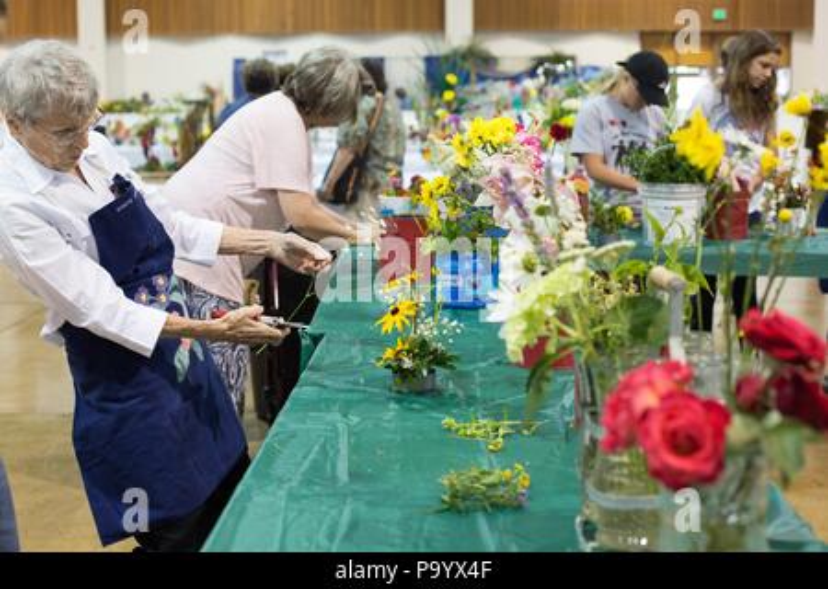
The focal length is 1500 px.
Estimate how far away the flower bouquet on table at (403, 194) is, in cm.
507.0
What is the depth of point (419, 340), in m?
2.91
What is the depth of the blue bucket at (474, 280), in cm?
377.9
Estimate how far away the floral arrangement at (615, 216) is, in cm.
460.2
